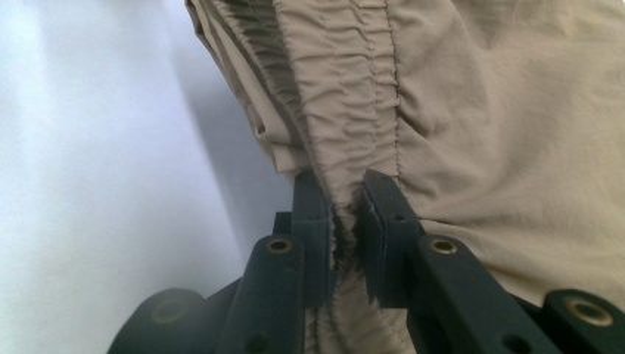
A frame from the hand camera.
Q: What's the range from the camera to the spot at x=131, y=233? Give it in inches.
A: approx. 4.7 in
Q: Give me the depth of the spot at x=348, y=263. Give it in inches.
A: approx. 3.7 in
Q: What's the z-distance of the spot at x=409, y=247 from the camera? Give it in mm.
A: approx. 74 mm
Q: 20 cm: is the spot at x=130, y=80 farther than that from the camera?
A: no
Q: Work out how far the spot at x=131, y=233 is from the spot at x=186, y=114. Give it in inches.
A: approx. 2.2 in
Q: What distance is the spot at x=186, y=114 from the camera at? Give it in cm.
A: approx. 14.3 cm
